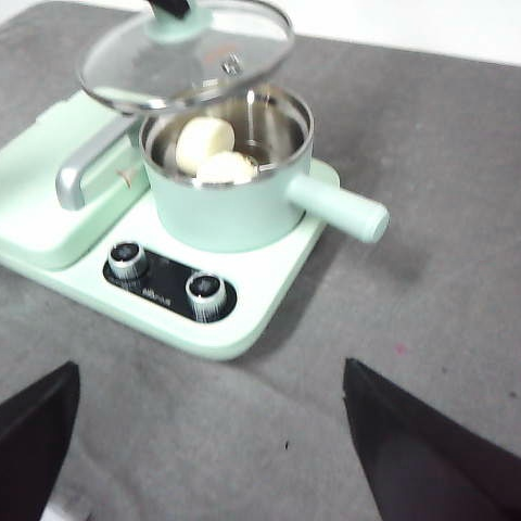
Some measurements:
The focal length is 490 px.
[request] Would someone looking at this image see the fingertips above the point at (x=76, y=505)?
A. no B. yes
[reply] B
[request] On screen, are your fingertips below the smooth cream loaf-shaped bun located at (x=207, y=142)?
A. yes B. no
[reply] A
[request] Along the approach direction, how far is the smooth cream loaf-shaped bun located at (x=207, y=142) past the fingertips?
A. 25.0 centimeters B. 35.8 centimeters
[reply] B
